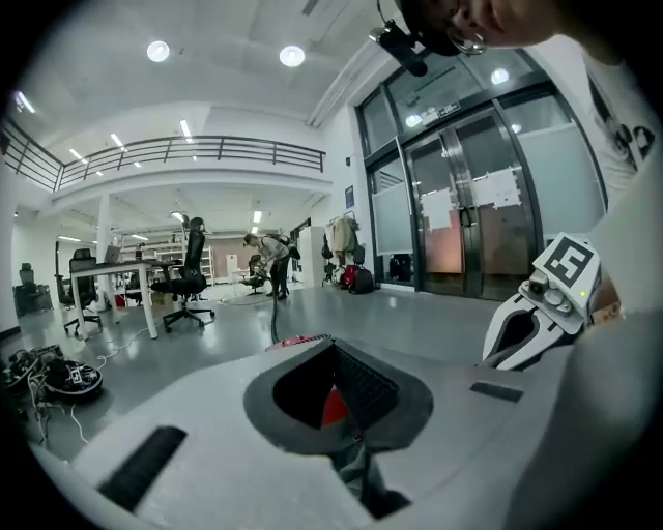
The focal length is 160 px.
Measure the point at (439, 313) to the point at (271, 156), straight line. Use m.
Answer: about 4.61 m
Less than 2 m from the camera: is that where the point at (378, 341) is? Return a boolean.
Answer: true
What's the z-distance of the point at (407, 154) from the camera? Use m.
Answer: about 2.26 m
